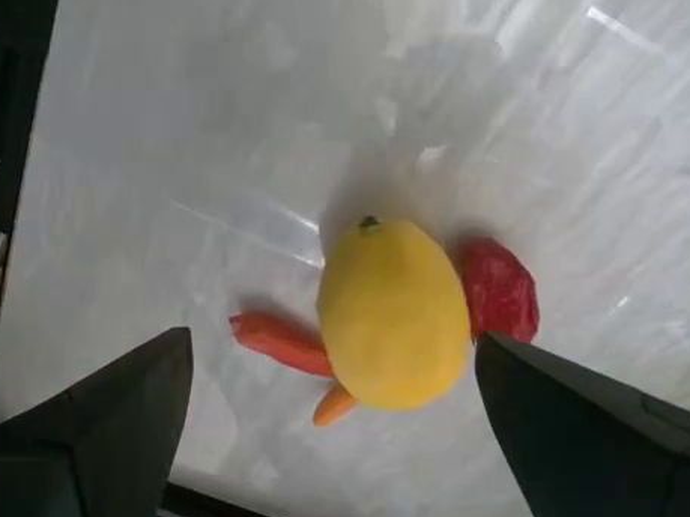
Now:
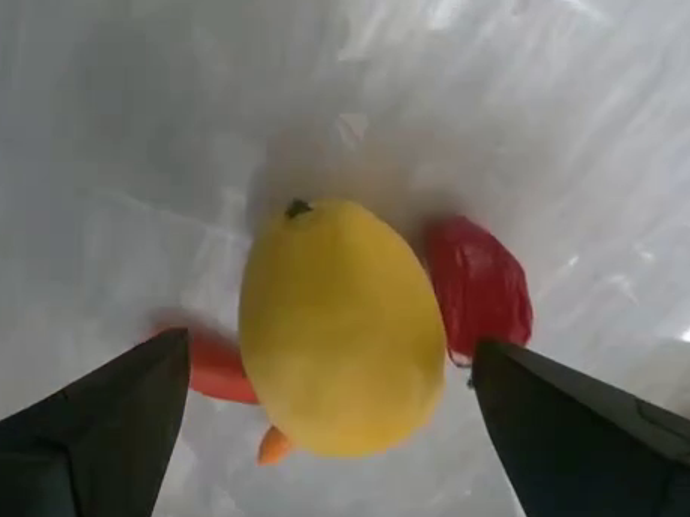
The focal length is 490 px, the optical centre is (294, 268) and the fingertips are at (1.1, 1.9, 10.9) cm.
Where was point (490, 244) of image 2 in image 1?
[510, 260]
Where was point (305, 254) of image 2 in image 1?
[371, 256]
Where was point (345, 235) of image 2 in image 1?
[401, 244]
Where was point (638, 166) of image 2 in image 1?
[630, 208]
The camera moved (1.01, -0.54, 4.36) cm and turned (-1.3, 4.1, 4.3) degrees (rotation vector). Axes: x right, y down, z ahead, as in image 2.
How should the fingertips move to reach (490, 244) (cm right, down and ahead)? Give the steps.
Same point in image 1: (510, 260)
Lens distortion: small
With the camera's turn undone = (510, 260) rotated by (1.3, -4.1, -4.3) degrees = (468, 235)
Parallax in x = 468 - 490 = -22 px
Pixels from centre = 468 - 294 = 174 px
Depth = (focal length · move right - pixels from centre · move ahead) / parallax = (490 · 1.01 - 174 · 4.36) / (-22) = (494.9 - 758.64) / (-22) = -263.74 / (-22) = 12.0 cm
Right of the camera = (x - centre x) · depth / focal length = (490 - 294) · 12.0 / 490 = 4.8 cm
Down from the camera = (y - centre y) · depth / focal length = (244 - 268) · 12.0 / 490 = -0.6 cm
From the fingertips = (right, down, depth) - fingertips = (4.8, -0.6, 12.0) - (1.1, 1.9, 10.9) = (3.7, -2.5, 1.1) cm
Between the fingers? no
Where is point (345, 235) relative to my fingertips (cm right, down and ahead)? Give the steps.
Same point in image 1: (401, 244)
Lens distortion: small, but there's too little parallax to triangulate reliably
Depth ≈ 9.8 cm
Right of the camera = (x - centre x) · depth / focal length = (345 - 294) · 9.8 / 490 = 1.0 cm
Down from the camera = (y - centre y) · depth / focal length = (235 - 268) · 9.8 / 490 = -0.7 cm
From the fingertips = (right, down, depth) - fingertips = (1.0, -0.7, 9.8) - (1.1, 1.9, 10.9) = (-0.1, -2.6, -1.1) cm
Between the fingers? no
